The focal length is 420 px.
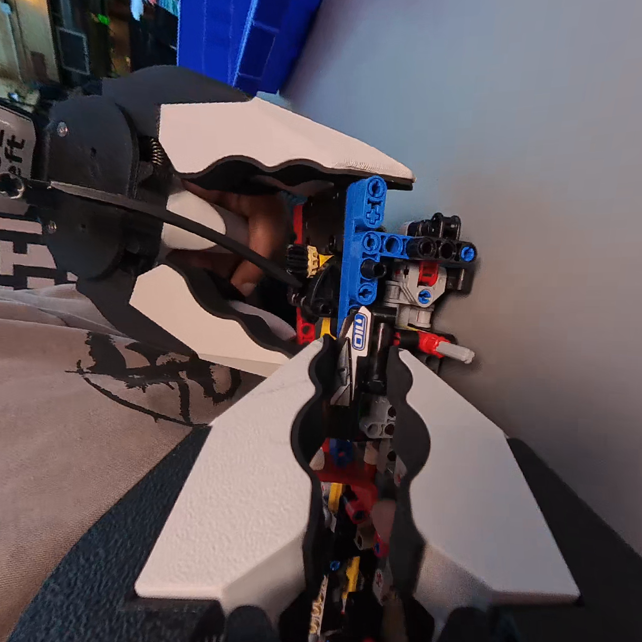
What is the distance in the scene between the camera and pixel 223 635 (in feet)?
0.191

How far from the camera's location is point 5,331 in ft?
1.087

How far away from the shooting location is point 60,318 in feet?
1.208

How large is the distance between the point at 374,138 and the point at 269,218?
0.083 metres

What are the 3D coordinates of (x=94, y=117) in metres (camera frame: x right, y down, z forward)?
(-0.088, -0.078, 0.195)

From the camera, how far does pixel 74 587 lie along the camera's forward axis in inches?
2.43

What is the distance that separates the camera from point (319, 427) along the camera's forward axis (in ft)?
0.348

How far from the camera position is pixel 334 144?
156 mm

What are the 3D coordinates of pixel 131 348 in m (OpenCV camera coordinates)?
(-0.147, 0.025, 0.353)

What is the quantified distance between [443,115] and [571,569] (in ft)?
0.598

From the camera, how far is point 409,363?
117 millimetres

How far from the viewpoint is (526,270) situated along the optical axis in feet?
0.435

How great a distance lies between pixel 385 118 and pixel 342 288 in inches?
5.55

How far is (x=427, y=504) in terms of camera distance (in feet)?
0.233

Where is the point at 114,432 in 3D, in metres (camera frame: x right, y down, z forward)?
(-0.147, 0.083, 0.314)
